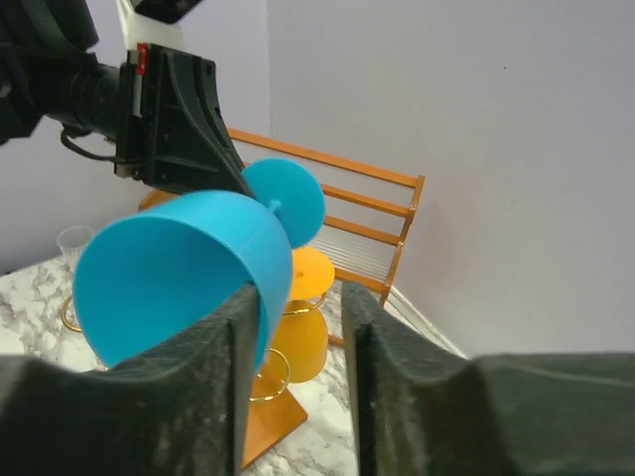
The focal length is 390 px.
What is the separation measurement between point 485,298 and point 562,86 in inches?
14.08

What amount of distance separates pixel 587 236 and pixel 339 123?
502 millimetres

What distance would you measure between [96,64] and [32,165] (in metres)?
0.584

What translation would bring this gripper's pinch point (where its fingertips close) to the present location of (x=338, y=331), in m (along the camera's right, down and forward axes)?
(0.045, 0.163, 0.622)

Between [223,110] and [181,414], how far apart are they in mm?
960

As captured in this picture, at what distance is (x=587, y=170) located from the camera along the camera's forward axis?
47.6 cm

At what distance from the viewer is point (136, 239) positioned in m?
0.164

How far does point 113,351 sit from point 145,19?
0.224 metres

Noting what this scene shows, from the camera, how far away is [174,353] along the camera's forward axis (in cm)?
8.1

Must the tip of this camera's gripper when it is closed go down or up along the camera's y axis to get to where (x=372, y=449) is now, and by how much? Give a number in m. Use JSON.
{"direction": "down", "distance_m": 0.026}

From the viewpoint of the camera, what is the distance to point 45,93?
30.7 cm

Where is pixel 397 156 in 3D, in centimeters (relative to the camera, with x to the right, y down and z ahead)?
(14.4, -15.5, 72.2)

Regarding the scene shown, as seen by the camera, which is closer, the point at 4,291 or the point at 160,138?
the point at 160,138

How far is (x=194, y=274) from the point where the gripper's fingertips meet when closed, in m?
0.069

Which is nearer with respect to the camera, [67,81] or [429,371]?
[429,371]

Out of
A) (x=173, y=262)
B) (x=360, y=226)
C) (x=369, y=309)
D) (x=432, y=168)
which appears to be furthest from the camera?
(x=360, y=226)

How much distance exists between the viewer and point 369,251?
2.680 feet

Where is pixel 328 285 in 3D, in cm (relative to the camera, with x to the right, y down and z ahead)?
(1.0, 4.7, 40.3)

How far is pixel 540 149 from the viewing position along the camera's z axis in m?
0.513

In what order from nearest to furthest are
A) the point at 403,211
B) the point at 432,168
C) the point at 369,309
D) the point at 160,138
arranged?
1. the point at 369,309
2. the point at 160,138
3. the point at 403,211
4. the point at 432,168

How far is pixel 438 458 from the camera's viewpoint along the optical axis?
0.165 feet

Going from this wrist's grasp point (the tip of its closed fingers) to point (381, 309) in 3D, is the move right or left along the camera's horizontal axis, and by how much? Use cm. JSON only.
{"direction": "right", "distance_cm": 2.4}

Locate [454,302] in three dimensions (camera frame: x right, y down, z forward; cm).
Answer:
(25.7, 12.0, 74.0)

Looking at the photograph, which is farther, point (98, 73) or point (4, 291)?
point (4, 291)

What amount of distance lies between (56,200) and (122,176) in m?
0.671

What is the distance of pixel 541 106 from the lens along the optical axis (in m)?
0.493

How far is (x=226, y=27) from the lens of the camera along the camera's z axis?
2.702ft
